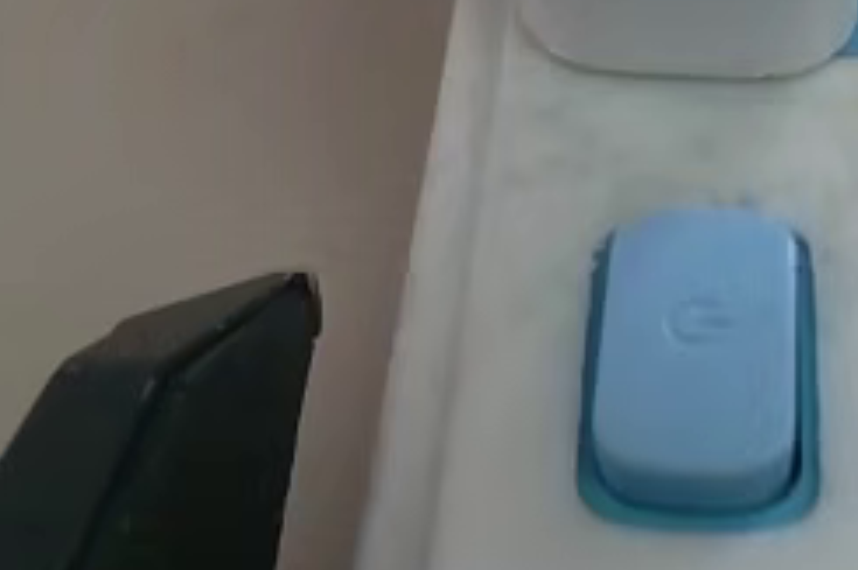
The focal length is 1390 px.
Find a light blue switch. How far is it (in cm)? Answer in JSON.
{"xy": [691, 407], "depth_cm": 7.4}
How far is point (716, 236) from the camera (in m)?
0.082
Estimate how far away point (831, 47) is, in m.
0.093
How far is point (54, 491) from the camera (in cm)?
6.8
